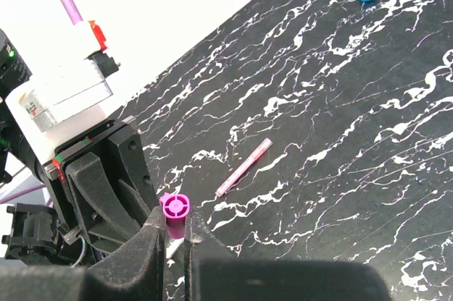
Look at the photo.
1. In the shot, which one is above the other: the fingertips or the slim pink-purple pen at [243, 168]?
The slim pink-purple pen at [243, 168].
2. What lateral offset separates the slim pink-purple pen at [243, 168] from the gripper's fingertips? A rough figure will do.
9cm to the right.
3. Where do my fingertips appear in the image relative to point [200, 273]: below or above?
Above.
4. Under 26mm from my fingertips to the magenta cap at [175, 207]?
Yes.
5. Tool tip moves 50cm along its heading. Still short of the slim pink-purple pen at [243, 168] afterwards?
No.
